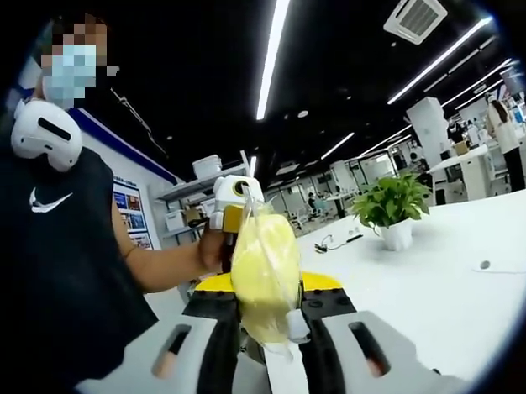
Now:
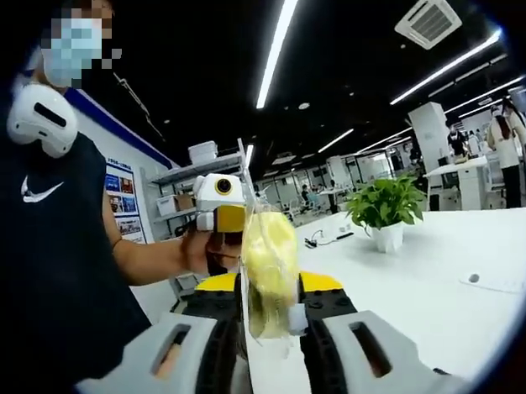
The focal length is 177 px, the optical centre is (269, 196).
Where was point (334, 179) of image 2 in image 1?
[338, 184]
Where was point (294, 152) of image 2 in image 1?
[297, 161]
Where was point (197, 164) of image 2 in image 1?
[202, 178]
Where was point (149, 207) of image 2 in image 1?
[157, 223]
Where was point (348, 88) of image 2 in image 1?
[345, 92]
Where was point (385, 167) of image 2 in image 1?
[388, 168]
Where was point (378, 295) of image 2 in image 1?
[391, 292]
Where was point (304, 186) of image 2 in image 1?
[310, 193]
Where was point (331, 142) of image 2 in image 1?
[333, 147]
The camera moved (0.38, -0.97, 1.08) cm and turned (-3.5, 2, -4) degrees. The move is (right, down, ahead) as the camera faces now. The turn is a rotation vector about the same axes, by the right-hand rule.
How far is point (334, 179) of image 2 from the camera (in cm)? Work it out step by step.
Match in image 1: (338, 184)
Lens distortion: small
Without the rotation = (338, 184) rotated by (3.5, -2, 4) degrees = (332, 178)
Parallax in x = 332 − 334 = -2 px, too small to triangulate
Estimated depth ≈ 511.3 cm
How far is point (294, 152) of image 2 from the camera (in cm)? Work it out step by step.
Match in image 1: (297, 161)
Lens distortion: small
Without the rotation = (297, 161) rotated by (3.5, -2, 4) degrees = (294, 152)
Parallax in x = 294 − 294 = 0 px, too small to triangulate
Estimated depth ≈ 514.1 cm
